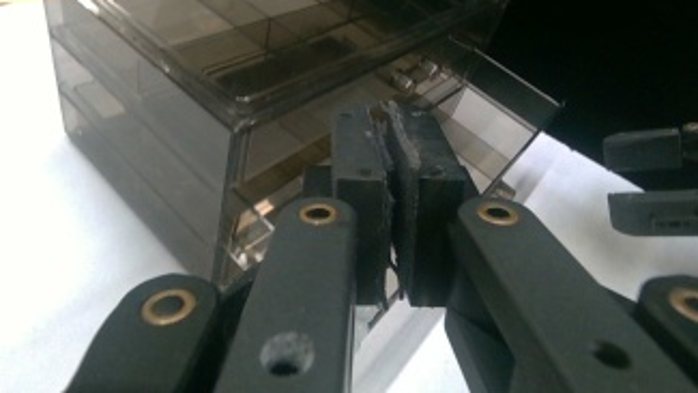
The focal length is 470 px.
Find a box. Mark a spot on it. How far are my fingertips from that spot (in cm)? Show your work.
Where the fingertips would meet: pixel (372, 143), depth ~ 11.2 cm
Box: pixel (205, 80), depth ~ 16.2 cm
Ahead = object depth - fingertip depth = 16.2 - 11.2 = 5.0 cm
Right of the fingertips ~ -5.4 cm
Down from the fingertips ~ -2.1 cm
Total distance = sqrt(ahead**2 + right**2 + down**2) = sqrt(5.0**2 + (-5.4)**2 + (-2.1)**2) = 7.7 cm
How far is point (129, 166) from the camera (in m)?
0.217
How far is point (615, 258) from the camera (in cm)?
30.0
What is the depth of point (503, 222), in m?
0.070
